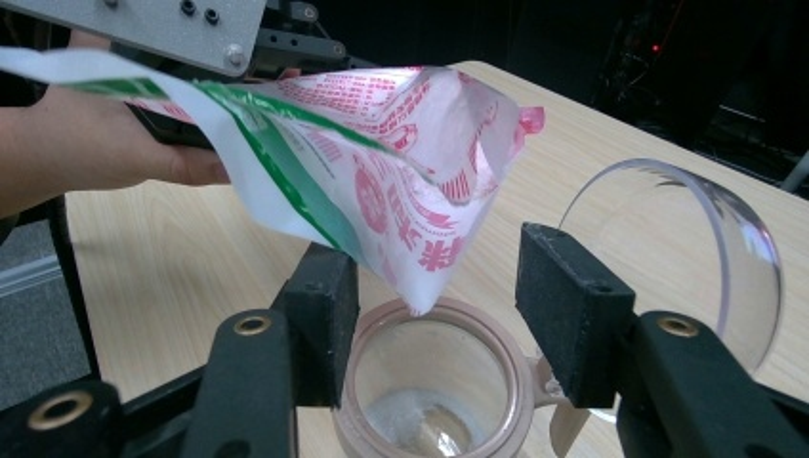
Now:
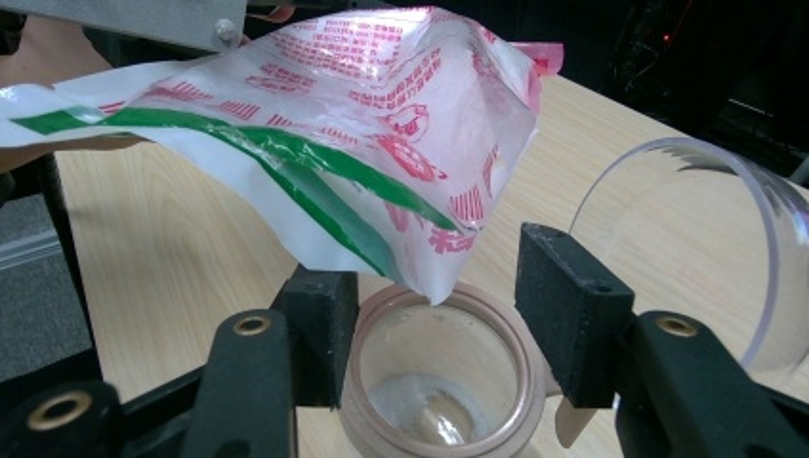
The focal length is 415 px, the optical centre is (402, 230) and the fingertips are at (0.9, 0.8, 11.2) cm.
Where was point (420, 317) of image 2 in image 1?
[414, 334]
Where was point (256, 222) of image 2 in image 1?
[255, 243]
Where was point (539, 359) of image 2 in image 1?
[527, 370]
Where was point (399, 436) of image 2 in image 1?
[395, 450]
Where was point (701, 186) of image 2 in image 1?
[673, 200]
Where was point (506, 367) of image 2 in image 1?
[498, 379]
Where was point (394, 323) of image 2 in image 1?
[388, 340]
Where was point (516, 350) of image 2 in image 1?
[505, 362]
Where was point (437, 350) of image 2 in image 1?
[433, 364]
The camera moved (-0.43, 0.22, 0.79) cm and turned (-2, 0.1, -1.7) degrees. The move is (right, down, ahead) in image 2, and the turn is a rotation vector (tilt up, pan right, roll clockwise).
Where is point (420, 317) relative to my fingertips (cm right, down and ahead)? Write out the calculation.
In image 1: (414, 334)
Lens distortion: small
Without the rotation = (414, 334) rotated by (2, -0.1, 1.7) degrees = (410, 319)
Parallax in x = 410 - 420 = -10 px
Pixels from centre = 410 - 402 = 8 px
Depth = (focal length * move right - pixels from centre * move ahead) / parallax = (415 * (-0.43) - 8 * 0.79) / (-10) = (-178.45 - 6.32) / (-10) = -184.77 / (-10) = 18.5 cm
Right of the camera = (x - centre x) * depth / focal length = (420 - 402) * 18.5 / 415 = 0.8 cm
Down from the camera = (y - centre y) * depth / focal length = (317 - 230) * 18.5 / 415 = 3.9 cm
From the fingertips = (right, down, depth) - fingertips = (0.8, 3.9, 18.5) - (0.9, 0.8, 11.2) = (-0.1, 3.1, 7.3) cm
Would the fingertips close on that exact spot? no
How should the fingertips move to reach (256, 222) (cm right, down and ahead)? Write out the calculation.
In image 1: (255, 243)
Lens distortion: small
Without the rotation = (255, 243) rotated by (2, -0.1, 1.7) degrees = (254, 224)
Parallax in x = 254 - 256 = -2 px, too small to triangulate
Depth by eye ~ 33.8 cm
Right of the camera = (x - centre x) * depth / focal length = (256 - 402) * 33.8 / 415 = -11.9 cm
Down from the camera = (y - centre y) * depth / focal length = (222 - 230) * 33.8 / 415 = -0.7 cm
From the fingertips = (right, down, depth) - fingertips = (-11.9, -0.7, 33.8) - (0.9, 0.8, 11.2) = (-12.8, -1.5, 22.6) cm
Would the fingertips close on that exact spot? no
